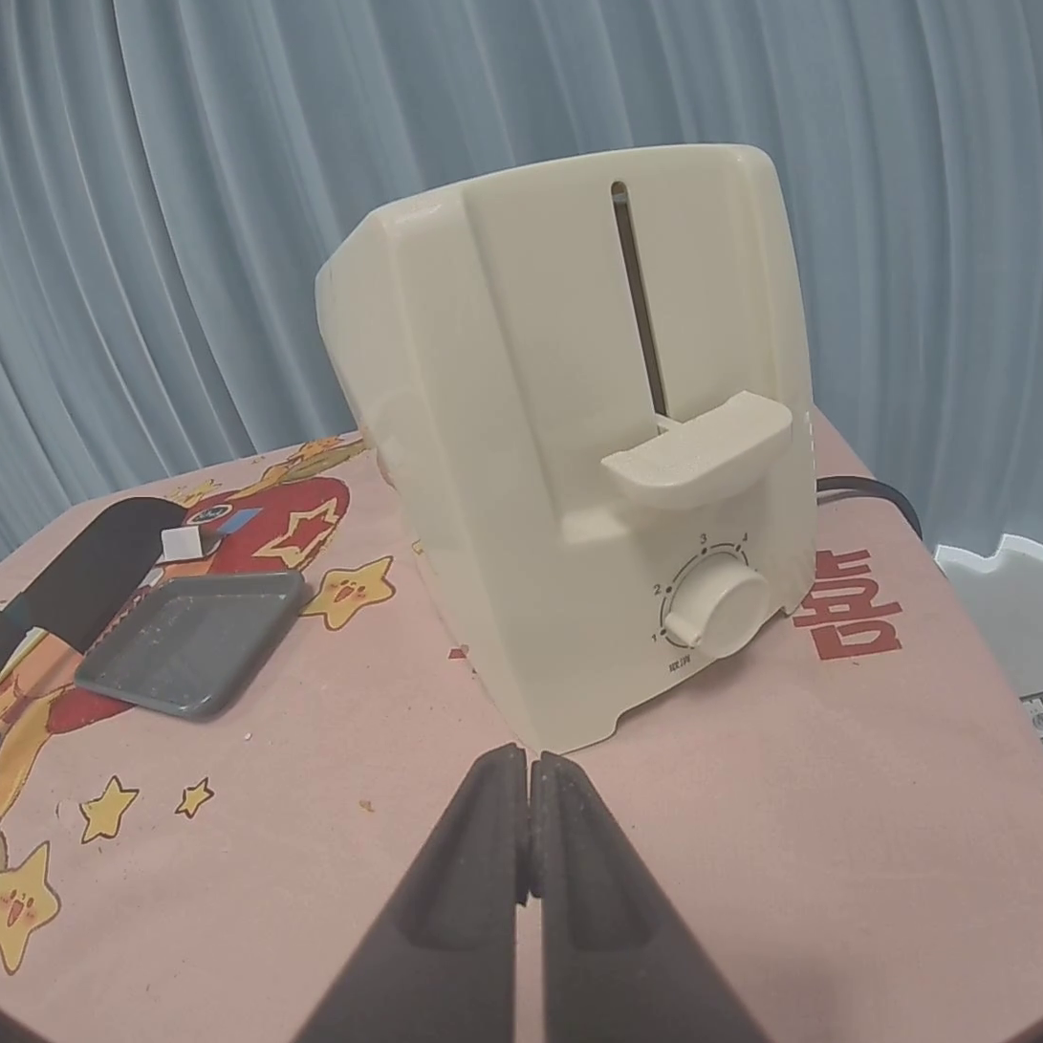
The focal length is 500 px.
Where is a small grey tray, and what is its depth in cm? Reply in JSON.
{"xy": [192, 641], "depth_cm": 25.4}
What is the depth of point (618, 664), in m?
0.14
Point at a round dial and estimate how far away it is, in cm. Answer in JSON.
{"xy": [721, 606], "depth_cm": 13.2}
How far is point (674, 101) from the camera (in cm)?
69.6
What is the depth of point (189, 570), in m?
0.35
